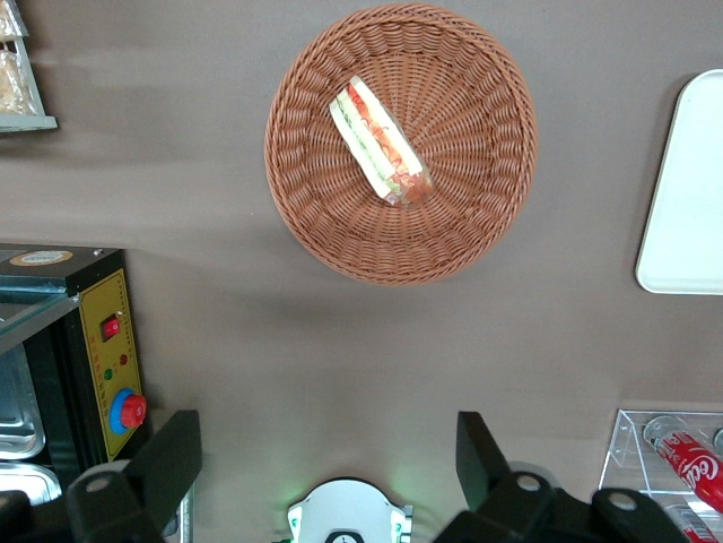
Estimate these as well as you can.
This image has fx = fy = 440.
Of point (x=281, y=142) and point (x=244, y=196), point (x=281, y=142) is higher.
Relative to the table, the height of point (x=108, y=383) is 8.8 cm.
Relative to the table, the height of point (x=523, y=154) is 5.9 cm.
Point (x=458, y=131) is 1.6 cm above the table.
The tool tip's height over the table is 41.1 cm.
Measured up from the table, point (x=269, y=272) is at 0.0 cm.
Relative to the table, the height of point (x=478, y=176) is 1.5 cm.
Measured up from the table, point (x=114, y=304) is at 4.6 cm.
